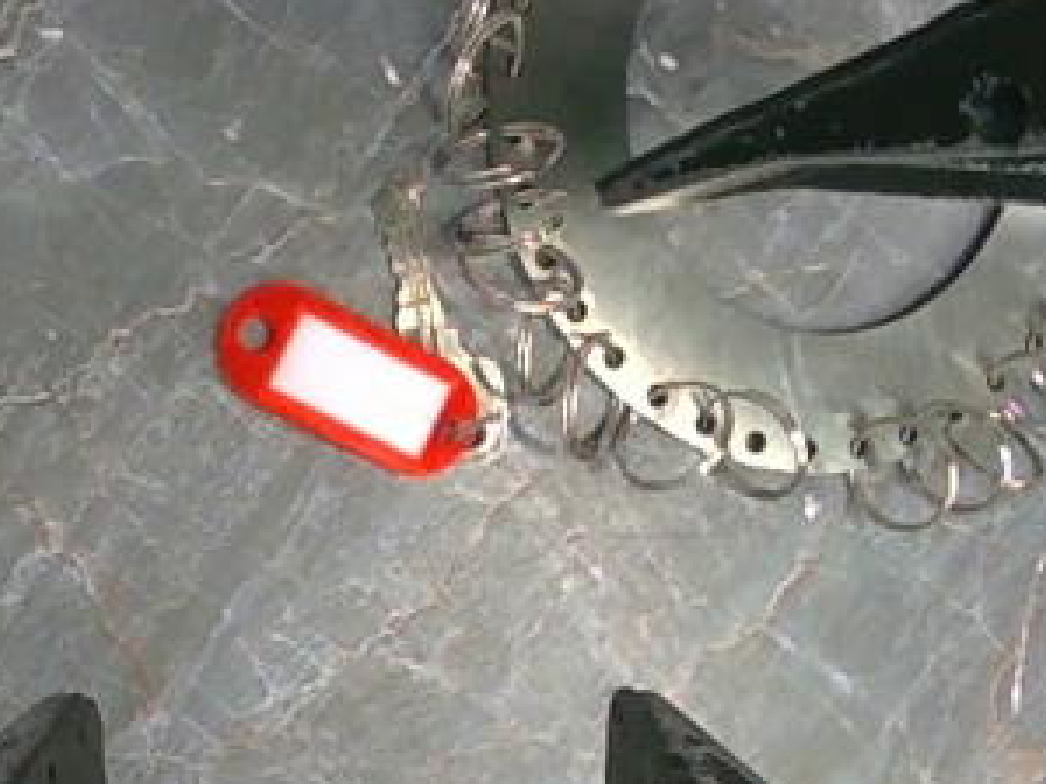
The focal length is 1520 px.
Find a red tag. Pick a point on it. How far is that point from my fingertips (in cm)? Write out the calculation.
Where the fingertips would meet: at (347, 719), depth: about 14.9 cm
Red tag: at (316, 365), depth: about 26.3 cm
Ahead = object depth - fingertip depth = 26.3 - 14.9 = 11.4 cm
Right of the fingertips: about -0.7 cm
Down from the fingertips: about -4.7 cm
Distance = sqrt(ahead^2 + right^2 + down^2) = sqrt(11.4^2 + (-0.7)^2 + (-4.7)^2) = 12.4 cm
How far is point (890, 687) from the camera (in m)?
0.306
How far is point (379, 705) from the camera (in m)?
0.276
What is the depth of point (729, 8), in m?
0.281
